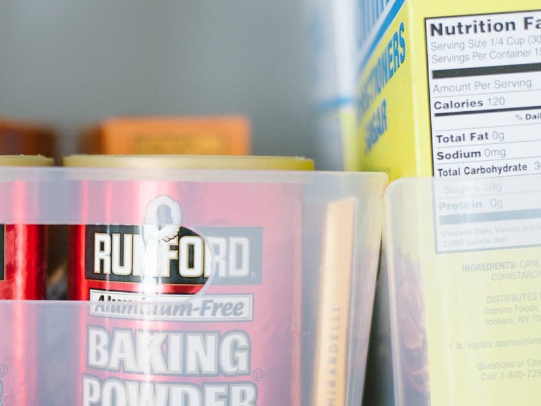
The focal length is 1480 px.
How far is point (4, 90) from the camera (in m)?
0.544
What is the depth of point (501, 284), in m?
0.386
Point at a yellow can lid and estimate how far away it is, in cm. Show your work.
Pixel: (190, 162)
Opposite edges: (62, 162), (313, 163)
Apparent span = √((313 − 62)² + (163 − 162)²) = 251 px
Real span ≈ 6.8 cm
Distance = focal length × real span ÷ apparent span = 1480 × 6.8 ÷ 251 = 40.1 cm
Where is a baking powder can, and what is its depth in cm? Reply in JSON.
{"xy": [188, 355], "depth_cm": 39.8}
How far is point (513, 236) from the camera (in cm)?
38.5
